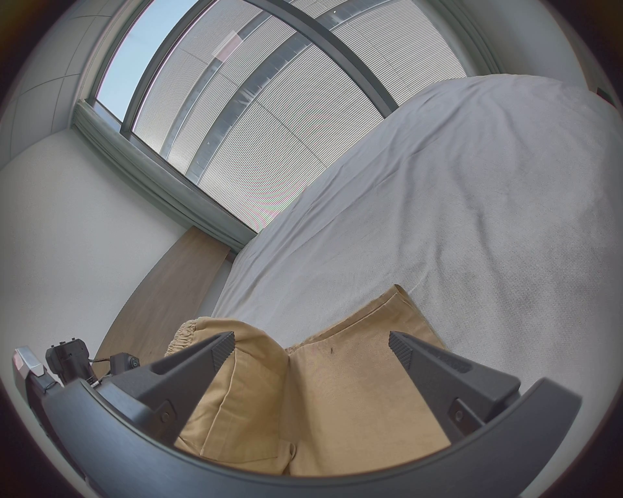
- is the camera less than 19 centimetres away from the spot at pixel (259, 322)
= Nope.
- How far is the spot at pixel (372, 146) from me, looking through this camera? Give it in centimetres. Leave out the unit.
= 64.5
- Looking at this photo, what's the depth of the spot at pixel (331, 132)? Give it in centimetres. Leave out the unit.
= 99.9
